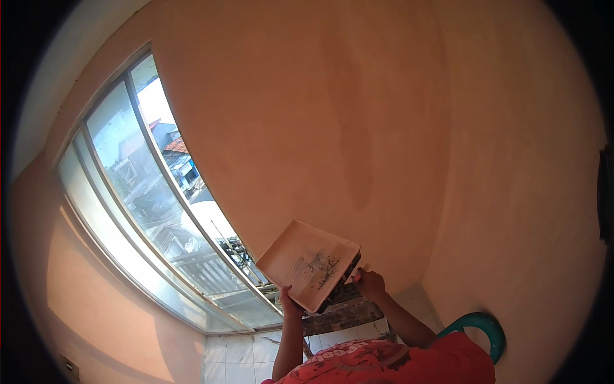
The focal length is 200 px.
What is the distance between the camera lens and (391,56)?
0.67 meters

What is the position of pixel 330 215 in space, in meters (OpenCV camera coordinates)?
(0.099, 0.111, 1.078)

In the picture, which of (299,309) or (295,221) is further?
(295,221)

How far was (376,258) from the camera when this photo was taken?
142.8 centimetres

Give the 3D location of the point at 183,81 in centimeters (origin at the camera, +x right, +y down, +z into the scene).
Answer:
(-50.8, -44.7, 55.5)

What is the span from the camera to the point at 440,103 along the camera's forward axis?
2.554 feet

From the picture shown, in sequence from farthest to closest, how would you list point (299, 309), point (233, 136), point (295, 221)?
point (295, 221) → point (233, 136) → point (299, 309)

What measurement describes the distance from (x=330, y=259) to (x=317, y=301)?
0.543 ft

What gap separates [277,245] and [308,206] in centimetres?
28.9

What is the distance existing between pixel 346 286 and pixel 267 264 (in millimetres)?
330

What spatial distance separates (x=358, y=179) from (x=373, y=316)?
2.072ft

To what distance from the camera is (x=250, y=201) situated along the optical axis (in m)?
0.91

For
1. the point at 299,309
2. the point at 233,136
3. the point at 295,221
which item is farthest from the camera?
the point at 295,221

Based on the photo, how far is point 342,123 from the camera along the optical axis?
79.5 cm

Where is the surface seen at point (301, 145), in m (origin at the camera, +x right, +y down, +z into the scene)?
(-0.045, -0.207, 0.812)

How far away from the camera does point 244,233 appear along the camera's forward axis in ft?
3.33

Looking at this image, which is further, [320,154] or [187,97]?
[320,154]

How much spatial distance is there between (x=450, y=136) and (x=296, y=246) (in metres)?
0.99

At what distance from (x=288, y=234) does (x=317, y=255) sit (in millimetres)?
162

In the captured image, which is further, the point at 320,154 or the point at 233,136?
the point at 320,154

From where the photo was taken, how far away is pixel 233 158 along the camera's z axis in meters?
0.77

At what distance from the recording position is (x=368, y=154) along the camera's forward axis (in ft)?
2.94

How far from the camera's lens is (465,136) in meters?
0.78
